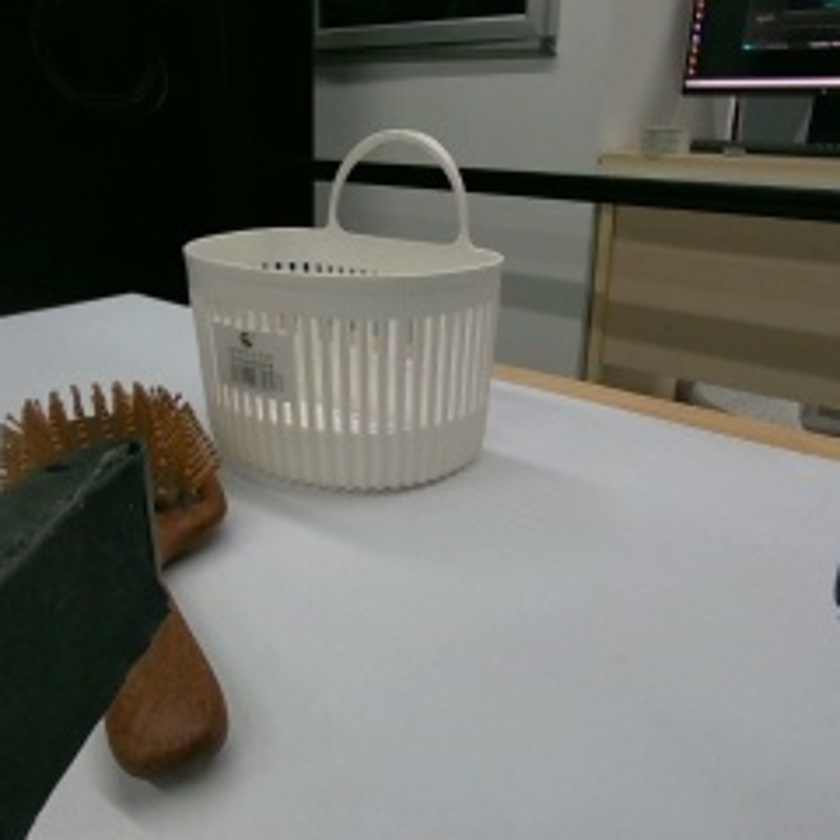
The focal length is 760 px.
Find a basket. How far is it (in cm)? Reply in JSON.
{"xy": [344, 316], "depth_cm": 31.5}
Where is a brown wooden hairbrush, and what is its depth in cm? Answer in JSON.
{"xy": [169, 712], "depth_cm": 19.1}
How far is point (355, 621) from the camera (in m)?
0.26
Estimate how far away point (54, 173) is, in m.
1.17
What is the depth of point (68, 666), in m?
0.07
